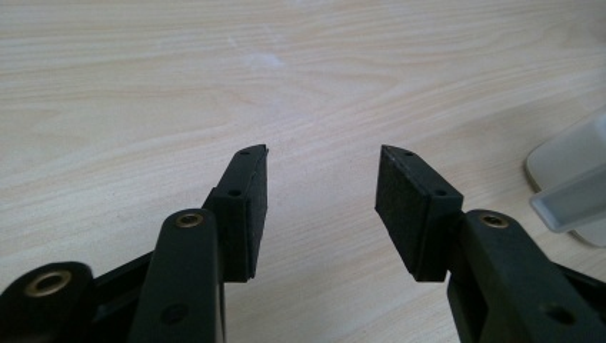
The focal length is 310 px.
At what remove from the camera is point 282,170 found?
0.566 ft

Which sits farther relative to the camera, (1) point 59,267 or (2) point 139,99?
(2) point 139,99

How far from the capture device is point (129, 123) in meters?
0.167

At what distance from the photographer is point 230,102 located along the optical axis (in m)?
0.187

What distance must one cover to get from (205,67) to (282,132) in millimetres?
66

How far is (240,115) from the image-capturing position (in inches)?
7.27

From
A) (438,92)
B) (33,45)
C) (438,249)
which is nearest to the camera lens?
(438,249)

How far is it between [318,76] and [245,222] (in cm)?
15.4

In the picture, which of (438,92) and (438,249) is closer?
(438,249)

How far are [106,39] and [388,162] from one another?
19.0 cm

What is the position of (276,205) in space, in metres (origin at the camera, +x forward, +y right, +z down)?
(0.163, -0.014, 0.017)

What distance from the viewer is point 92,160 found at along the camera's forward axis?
154 millimetres

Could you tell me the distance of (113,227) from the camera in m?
0.142

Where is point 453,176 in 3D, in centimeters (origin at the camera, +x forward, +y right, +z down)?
(19.6, 9.5, 0.3)

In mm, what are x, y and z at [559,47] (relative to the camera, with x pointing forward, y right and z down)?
(296, 246, -119)

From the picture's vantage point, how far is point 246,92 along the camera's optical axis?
0.193 metres

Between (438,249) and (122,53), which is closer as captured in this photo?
(438,249)

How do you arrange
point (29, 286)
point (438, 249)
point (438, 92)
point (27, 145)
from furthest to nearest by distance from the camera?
point (438, 92) → point (27, 145) → point (438, 249) → point (29, 286)

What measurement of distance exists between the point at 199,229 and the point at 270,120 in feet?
0.405

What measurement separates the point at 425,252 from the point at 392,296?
0.080 metres

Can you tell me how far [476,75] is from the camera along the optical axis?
9.82 inches

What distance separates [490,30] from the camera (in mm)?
285
